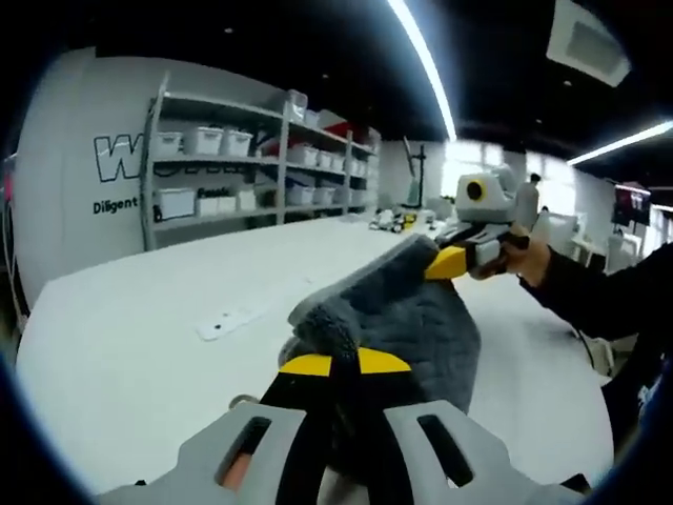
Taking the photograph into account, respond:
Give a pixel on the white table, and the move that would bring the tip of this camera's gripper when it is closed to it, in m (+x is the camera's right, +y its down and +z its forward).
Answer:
(158, 337), offset (-0.264, 0.073, 0.104)

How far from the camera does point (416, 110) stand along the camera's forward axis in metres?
3.931

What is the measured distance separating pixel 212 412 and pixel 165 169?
99.63 inches

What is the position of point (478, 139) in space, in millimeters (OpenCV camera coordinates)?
(3626, -2967, 4499)

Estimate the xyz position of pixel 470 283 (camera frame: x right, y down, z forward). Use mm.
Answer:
(334, 79, 503)

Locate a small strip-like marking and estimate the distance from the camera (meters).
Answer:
[237,319], 0.315 meters

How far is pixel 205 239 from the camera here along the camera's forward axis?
2.558ft

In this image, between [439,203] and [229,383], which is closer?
[229,383]

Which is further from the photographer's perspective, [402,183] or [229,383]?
[402,183]

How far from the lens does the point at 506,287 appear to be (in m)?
0.477

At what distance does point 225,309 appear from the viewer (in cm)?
33.7

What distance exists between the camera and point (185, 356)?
0.212 meters

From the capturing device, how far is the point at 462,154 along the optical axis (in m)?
4.871

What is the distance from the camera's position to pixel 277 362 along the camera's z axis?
0.786 ft

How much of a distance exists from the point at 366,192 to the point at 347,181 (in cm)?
117.5

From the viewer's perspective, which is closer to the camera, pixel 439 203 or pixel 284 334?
pixel 284 334

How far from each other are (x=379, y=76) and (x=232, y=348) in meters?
3.931

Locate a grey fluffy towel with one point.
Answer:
(405,326)

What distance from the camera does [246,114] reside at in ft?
6.285

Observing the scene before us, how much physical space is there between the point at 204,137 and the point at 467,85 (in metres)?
3.806
